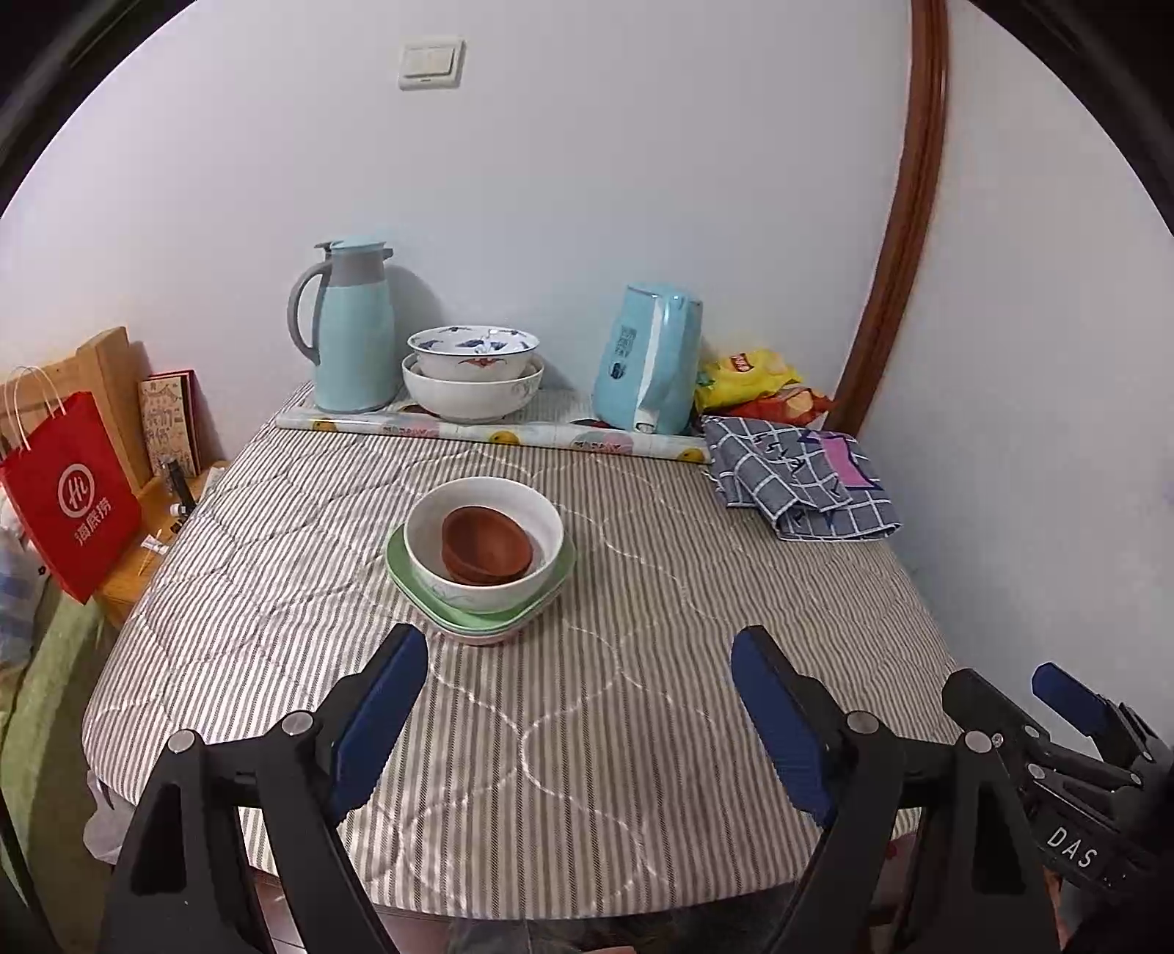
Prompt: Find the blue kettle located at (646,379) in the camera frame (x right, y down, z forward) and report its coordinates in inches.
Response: [3.3, -6.7, 22.0]

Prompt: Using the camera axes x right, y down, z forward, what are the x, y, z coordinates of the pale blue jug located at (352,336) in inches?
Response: [-11.8, -9.0, 20.0]

